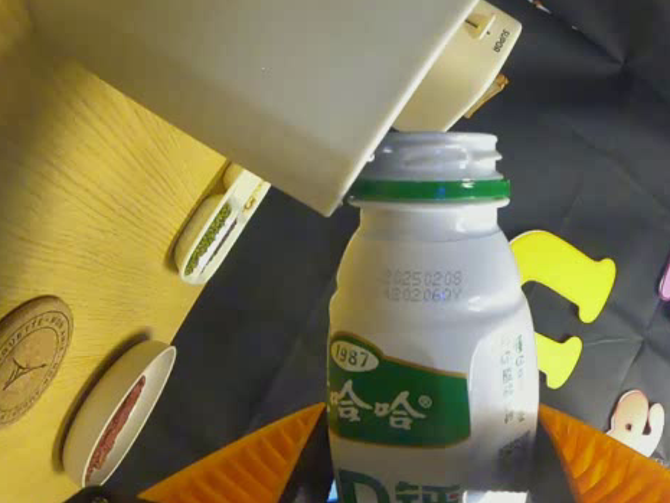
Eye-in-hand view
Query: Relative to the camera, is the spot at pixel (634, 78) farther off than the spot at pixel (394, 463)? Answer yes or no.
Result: Yes.
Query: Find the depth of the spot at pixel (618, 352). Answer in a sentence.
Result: From the lens, the spot at pixel (618, 352) is about 94.2 cm away.
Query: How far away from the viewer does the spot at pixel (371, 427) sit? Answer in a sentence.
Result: Seen from the camera, the spot at pixel (371, 427) lies at a depth of 10.9 cm.
